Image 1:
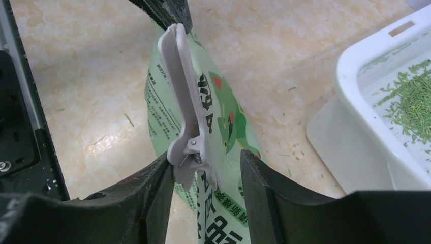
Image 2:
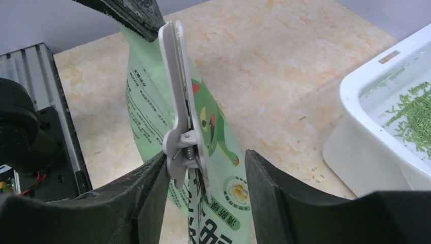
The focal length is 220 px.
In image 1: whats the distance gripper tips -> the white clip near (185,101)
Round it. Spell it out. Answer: four centimetres
